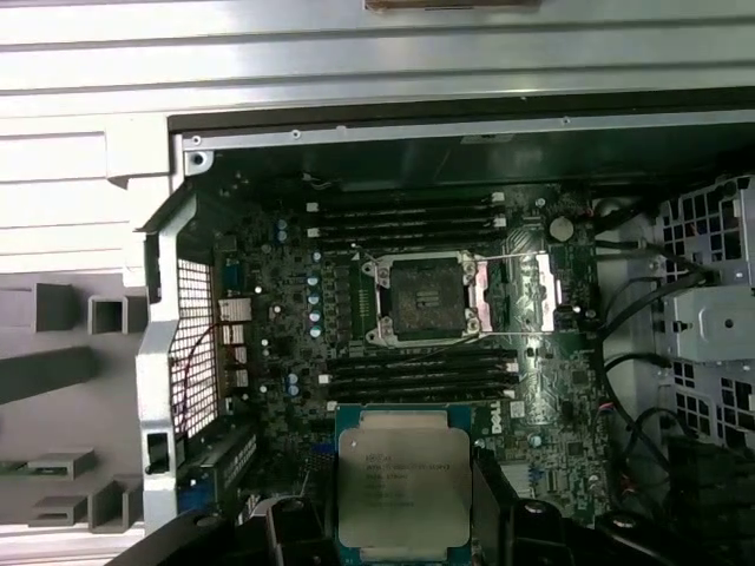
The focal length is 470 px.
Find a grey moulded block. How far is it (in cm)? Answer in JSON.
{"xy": [59, 509], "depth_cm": 36.4}
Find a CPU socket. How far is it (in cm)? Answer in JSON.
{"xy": [431, 303], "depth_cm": 38.1}
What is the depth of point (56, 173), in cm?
40.0
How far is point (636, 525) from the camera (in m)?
0.104
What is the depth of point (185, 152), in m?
0.234
